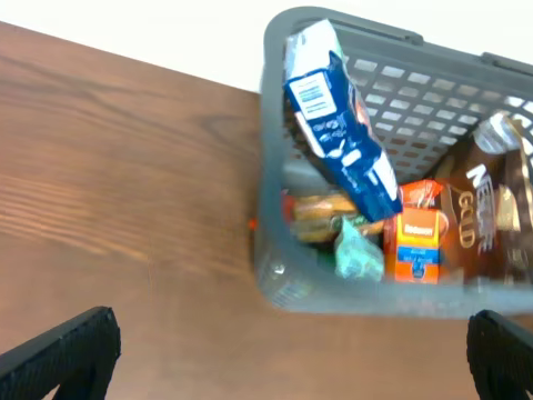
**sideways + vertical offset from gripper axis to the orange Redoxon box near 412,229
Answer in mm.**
Right: 167 mm, then down: 186 mm

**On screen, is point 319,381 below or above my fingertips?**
Below

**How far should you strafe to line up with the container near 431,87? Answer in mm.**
Right: 175 mm

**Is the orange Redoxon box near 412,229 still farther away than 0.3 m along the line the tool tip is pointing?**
Yes

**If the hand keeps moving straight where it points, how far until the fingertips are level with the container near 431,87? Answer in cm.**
40.1 cm

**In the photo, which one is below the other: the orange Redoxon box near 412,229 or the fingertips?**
The fingertips

